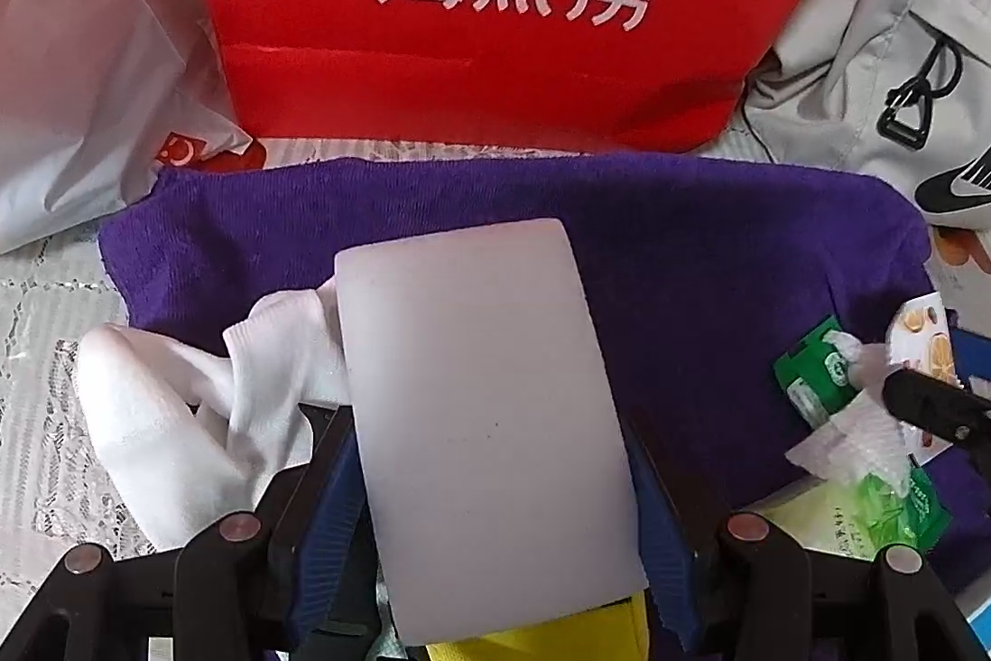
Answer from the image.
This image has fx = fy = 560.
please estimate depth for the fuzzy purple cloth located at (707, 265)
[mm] 232 mm
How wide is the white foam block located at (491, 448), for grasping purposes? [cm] 5.0 cm
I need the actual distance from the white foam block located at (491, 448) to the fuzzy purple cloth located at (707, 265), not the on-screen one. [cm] 16.8 cm
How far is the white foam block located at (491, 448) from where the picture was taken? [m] 0.099 m
